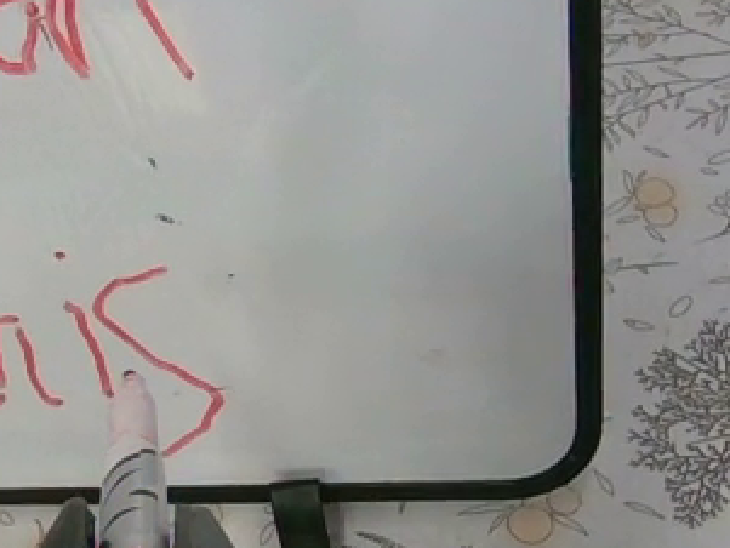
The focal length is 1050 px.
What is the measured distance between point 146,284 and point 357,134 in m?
0.062

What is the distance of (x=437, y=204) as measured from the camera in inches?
9.27

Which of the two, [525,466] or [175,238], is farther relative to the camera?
[525,466]

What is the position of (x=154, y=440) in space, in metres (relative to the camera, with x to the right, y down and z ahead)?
(-0.034, 0.027, 0.168)

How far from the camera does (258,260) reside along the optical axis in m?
0.244

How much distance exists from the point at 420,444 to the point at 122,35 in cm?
12.1

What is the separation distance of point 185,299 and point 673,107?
17.2 cm

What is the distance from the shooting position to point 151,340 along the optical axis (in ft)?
0.840

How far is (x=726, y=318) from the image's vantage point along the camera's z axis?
1.016 ft

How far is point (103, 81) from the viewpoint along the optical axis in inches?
8.93

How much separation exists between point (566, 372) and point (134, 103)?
0.115 meters

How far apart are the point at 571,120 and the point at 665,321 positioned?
10.6 centimetres

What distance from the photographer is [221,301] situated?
250 millimetres

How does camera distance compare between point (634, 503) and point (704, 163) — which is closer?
point (634, 503)

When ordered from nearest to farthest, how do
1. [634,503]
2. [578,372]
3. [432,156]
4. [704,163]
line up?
1. [432,156]
2. [578,372]
3. [634,503]
4. [704,163]

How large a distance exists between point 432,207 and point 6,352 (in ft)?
0.373

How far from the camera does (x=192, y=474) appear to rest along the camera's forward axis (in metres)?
0.275

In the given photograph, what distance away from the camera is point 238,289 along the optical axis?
24.8cm

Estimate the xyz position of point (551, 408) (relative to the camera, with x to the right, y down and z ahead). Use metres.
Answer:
(0.043, 0.032, 0.258)

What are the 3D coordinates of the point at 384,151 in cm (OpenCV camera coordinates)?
(0.3, -2.5, 23.0)

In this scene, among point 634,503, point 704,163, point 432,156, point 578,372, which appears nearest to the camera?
point 432,156

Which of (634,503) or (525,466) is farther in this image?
(634,503)

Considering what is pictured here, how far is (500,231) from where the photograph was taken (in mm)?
237
